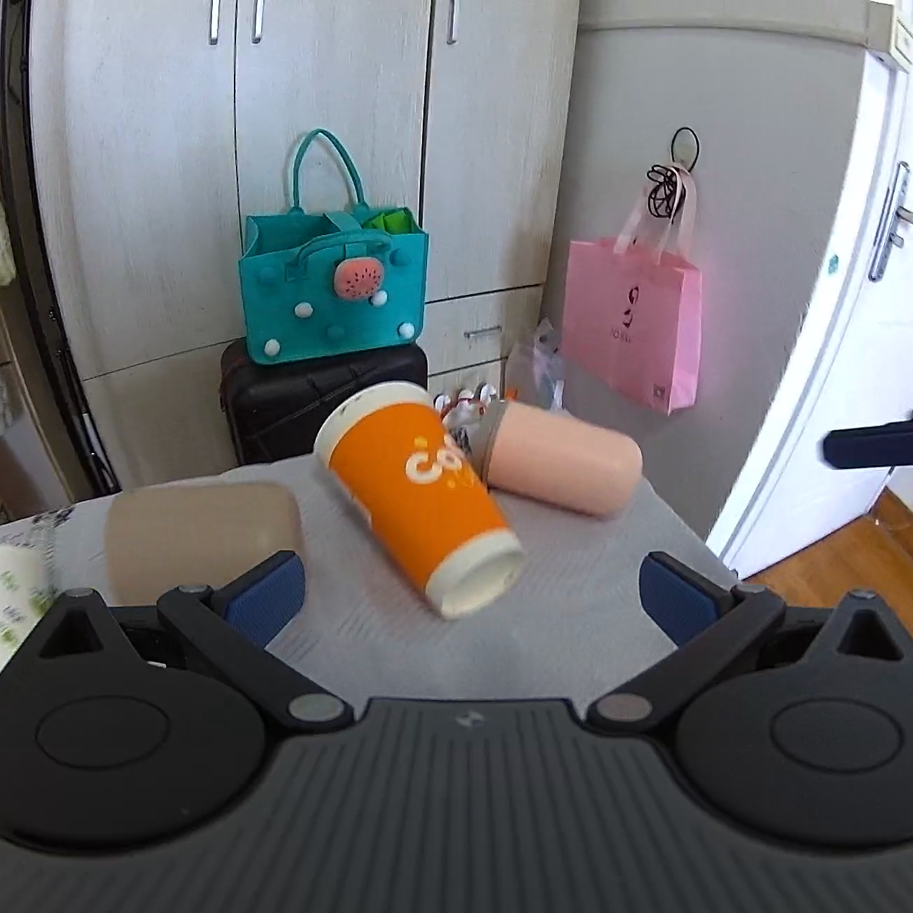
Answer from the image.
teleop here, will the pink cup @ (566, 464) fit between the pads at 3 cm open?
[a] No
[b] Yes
[a]
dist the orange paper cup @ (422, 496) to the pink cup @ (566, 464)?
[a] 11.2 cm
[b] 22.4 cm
[a]
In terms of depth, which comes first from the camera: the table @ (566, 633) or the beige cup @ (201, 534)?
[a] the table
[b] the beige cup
[b]
